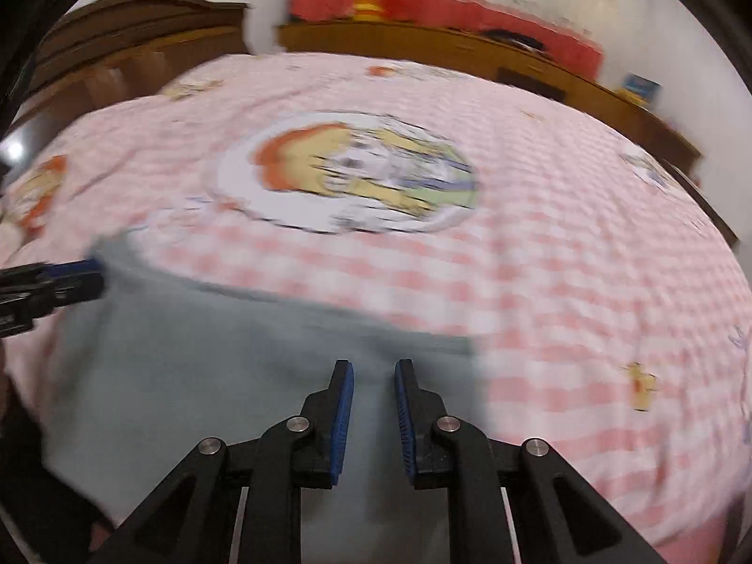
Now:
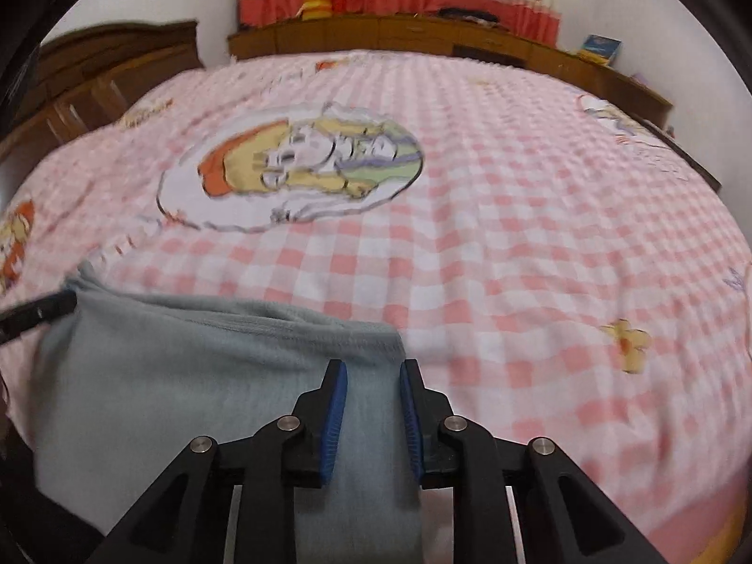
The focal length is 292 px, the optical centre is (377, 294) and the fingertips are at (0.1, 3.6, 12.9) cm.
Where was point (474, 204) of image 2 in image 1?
[524, 240]
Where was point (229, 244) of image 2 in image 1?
[291, 242]
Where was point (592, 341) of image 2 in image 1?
[612, 379]
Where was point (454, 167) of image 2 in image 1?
[508, 201]
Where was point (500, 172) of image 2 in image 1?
[547, 212]
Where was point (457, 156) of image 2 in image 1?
[510, 190]
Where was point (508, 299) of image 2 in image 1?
[548, 333]
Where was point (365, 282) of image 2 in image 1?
[429, 302]
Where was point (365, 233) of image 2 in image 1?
[427, 254]
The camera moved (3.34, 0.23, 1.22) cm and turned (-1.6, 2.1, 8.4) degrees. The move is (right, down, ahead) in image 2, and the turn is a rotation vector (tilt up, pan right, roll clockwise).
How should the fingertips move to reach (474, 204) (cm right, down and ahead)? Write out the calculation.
Same point in image 1: (524, 240)
Lens distortion: too large to triangulate
Depth ≈ 22.9 cm
Right of the camera ≈ 8.3 cm
Down from the camera ≈ -7.6 cm
Offset = (right, down, depth) - fingertips = (8.3, -7.6, 22.9) - (0.1, 3.6, 12.9) = (8.2, -11.2, 10.0) cm
Is that point where the fingertips would close? no
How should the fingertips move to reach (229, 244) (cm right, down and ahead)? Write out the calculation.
Same point in image 1: (291, 242)
Lens distortion: too large to triangulate
Depth ≈ 19.5 cm
Right of the camera ≈ -11.0 cm
Down from the camera ≈ -3.7 cm
Offset = (right, down, depth) - fingertips = (-11.0, -3.7, 19.5) - (0.1, 3.6, 12.9) = (-11.1, -7.3, 6.6) cm
Is that point where the fingertips would close? no
